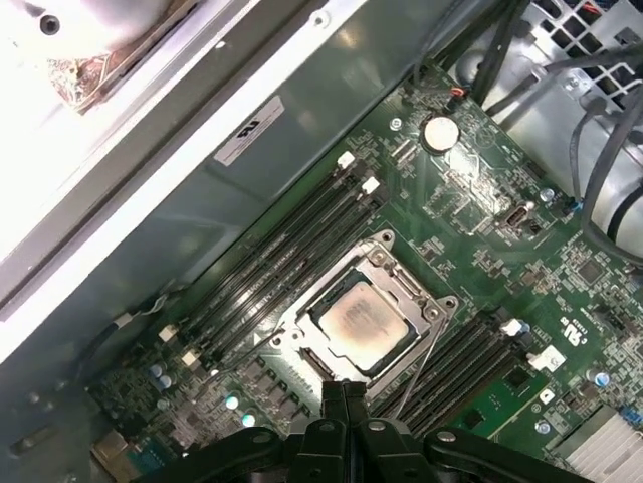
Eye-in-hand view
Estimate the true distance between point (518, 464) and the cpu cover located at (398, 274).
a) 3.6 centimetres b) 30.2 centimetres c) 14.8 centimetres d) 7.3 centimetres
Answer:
c
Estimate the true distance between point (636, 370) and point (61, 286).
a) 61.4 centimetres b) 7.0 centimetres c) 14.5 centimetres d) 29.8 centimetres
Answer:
d
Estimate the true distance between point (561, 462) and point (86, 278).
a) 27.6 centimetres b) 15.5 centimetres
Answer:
a
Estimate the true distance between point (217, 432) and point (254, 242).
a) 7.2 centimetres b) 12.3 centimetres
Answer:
b
